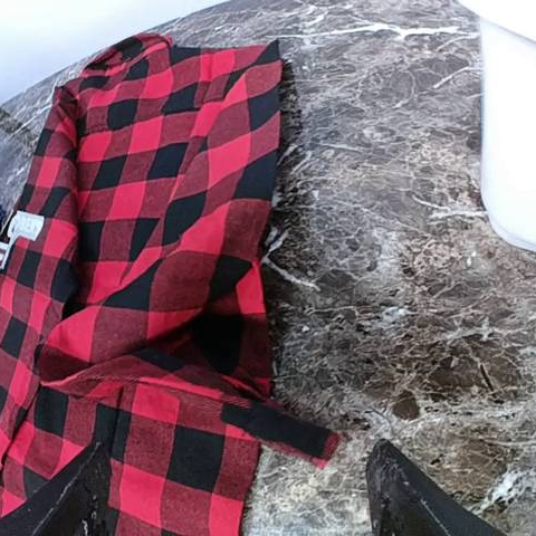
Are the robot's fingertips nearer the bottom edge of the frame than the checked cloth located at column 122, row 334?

Yes

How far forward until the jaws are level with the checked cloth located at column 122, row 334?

Approximately 11.8cm

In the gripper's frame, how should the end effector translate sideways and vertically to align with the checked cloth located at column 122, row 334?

Left: 7.0cm and down: 4.2cm

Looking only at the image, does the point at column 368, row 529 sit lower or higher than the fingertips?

Lower

